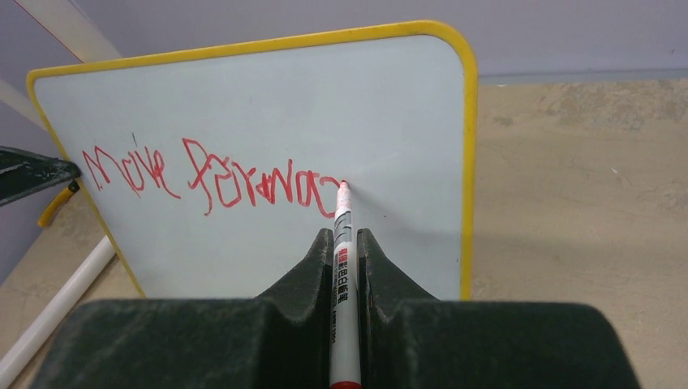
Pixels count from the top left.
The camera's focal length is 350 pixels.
**From where this photo was taken, how far away is pixel (638, 271)? (in centimeters)**
~32.2 cm

**Does the camera see pixel (340, 374) from a shorter distance than pixel (591, 43)? Answer yes or no.**
yes

**What's the depth to pixel (468, 199)? (in centimeters)**
~19.1 cm

**Which one is less deep in the scene, pixel (424, 233) or pixel (24, 232)?**
pixel (424, 233)

**Compute the depth of pixel (568, 85) in camera coordinates. (in centimeters)**
~45.7 cm

**Length of the straight line joining pixel (591, 43) and pixel (24, 232)? (in centimeters)**
~88.5 cm

**Can you measure pixel (468, 199) to pixel (340, 374)? (in centimeters)**
~13.3 cm

